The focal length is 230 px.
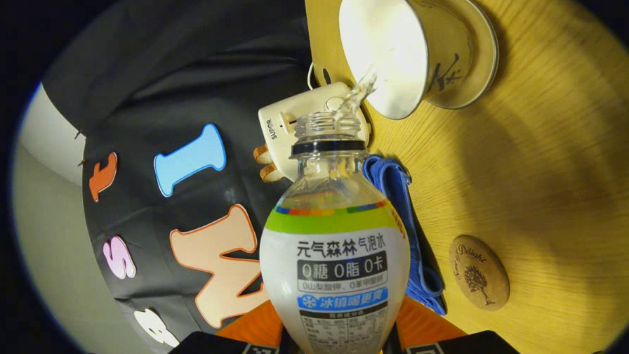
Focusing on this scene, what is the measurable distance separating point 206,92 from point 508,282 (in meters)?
0.898

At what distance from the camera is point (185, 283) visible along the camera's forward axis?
591 millimetres

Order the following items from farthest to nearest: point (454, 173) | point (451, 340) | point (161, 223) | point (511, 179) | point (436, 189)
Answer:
point (161, 223) > point (436, 189) > point (454, 173) > point (511, 179) > point (451, 340)

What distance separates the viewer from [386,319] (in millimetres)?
71

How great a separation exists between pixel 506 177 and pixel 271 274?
16.6 cm

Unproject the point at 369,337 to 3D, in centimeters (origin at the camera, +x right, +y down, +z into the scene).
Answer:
(2.0, 7.5, 6.9)

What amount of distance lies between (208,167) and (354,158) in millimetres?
674

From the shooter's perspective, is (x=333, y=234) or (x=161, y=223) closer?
(x=333, y=234)

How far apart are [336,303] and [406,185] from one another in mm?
260

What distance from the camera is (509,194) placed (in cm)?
12.0

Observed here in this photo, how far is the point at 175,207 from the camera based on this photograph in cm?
64.9

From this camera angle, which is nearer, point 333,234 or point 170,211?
point 333,234

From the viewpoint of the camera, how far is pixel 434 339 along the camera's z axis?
0.062 m

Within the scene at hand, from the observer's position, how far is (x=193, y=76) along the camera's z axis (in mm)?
670

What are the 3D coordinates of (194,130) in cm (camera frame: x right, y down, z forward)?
(-41.1, -18.4, 67.4)

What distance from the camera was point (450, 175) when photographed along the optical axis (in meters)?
0.196

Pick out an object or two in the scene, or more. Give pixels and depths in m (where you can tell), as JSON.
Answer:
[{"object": "coaster", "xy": [479, 272]}, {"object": "bottle", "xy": [335, 269], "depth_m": 0.067}, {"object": "cup", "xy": [417, 48]}, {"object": "towel", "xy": [426, 282]}]

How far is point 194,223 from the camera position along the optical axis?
638 mm
